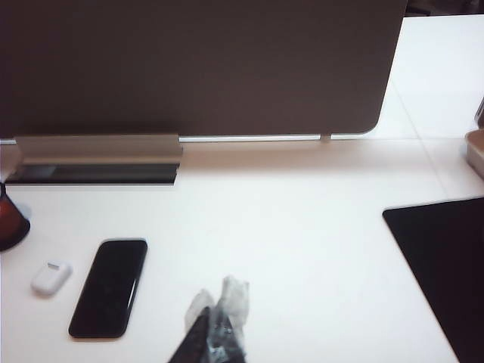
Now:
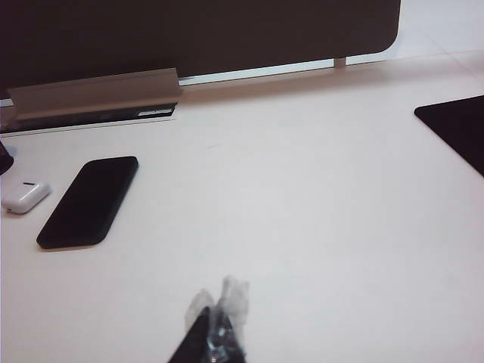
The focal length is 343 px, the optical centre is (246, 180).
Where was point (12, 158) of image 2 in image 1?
[28, 221]
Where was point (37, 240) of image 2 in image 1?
[69, 331]
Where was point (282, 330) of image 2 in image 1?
out of view
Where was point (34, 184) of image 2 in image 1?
[58, 267]
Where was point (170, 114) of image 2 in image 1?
[173, 179]
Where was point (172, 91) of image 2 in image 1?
[174, 151]
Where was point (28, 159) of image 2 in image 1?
[43, 223]
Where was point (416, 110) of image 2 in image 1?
[384, 212]
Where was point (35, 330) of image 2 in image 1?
out of view
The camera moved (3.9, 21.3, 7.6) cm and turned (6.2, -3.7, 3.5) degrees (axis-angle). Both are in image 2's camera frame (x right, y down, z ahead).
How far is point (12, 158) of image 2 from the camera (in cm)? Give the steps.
In image 1: (28, 221)
Lens distortion: small
Corrected for the turn = (28, 221) rotated by (-6.2, 3.7, -3.5) degrees = (58, 269)
Shift in y = 269 - 158 = 111 px
Pixels from centre = 269 - 180 = 89 px
Depth = (focal length × move down - pixels from centre × move ahead) / shift = (343 × 21.3 - 89 × 7.6) / 111 = (7305.9 - 676.4) / 111 = 6629.5 / 111 = 59.7 cm
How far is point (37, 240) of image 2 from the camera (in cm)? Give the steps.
In image 1: (69, 331)
Lens distortion: small
Corrected for the turn = (69, 331) rotated by (-6.2, 3.7, -3.5) degrees = (98, 383)
Shift in y = 383 - 240 = 143 px
Pixels from centre = 383 - 180 = 203 px
Depth = (focal length × move down - pixels from centre × move ahead) / shift = (343 × 21.3 - 203 × 7.6) / 143 = (7305.9 - 1542.8) / 143 = 5763.1 / 143 = 40.3 cm
